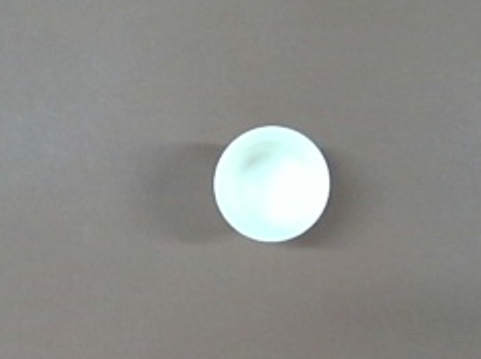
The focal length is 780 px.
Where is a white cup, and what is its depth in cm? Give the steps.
Location: (270, 176)
Endpoints: (271, 126), (271, 242)
Size in the image = 242 - 126 = 116 px
True size ≈ 7.8 cm
Distance = focal length * true size / size in the image = 780 * 7.8 / 116 = 52.4 cm
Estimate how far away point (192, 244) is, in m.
0.607
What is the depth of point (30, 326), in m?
0.618
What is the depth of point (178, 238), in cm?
60.7
